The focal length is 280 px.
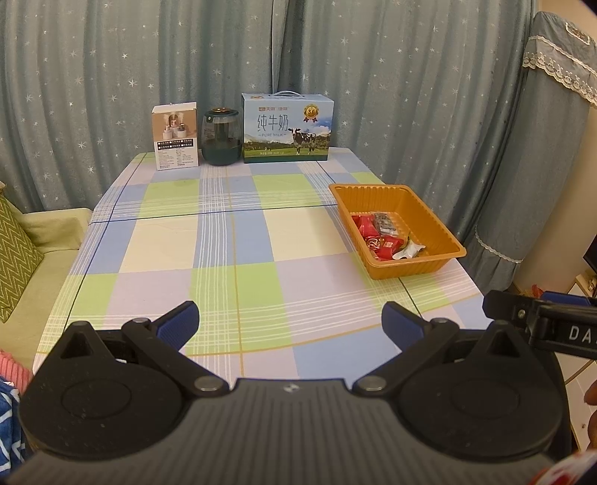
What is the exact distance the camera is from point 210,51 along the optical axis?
814mm

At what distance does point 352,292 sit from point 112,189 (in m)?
0.684

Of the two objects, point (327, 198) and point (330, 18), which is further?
point (330, 18)

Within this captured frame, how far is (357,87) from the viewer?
0.942 metres

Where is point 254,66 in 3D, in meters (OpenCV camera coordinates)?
(-0.119, -0.558, 0.790)

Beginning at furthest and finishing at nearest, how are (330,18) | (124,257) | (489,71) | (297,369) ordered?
(489,71) → (330,18) → (124,257) → (297,369)

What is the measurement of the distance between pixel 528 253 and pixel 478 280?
0.351m

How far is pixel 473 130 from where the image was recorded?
3.470 feet

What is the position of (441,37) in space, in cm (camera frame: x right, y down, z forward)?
(65.2, -86.1, 84.5)

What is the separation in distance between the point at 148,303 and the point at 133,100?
0.801 m

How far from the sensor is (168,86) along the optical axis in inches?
32.32

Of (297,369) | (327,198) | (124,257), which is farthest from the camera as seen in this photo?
(327,198)

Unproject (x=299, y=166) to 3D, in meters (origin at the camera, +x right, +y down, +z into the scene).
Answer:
(0.025, -0.213, 0.837)

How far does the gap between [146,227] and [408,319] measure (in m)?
0.578

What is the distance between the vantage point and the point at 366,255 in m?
0.434

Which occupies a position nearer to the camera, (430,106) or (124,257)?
(124,257)

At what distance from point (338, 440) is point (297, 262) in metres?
0.463

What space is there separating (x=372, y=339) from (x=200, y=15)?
104.2 cm

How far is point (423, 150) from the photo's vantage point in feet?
4.042

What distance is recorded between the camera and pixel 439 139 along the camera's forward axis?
117.0cm

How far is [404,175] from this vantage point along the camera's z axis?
4.351ft

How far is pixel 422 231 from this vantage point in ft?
1.880

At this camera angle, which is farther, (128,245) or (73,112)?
(73,112)
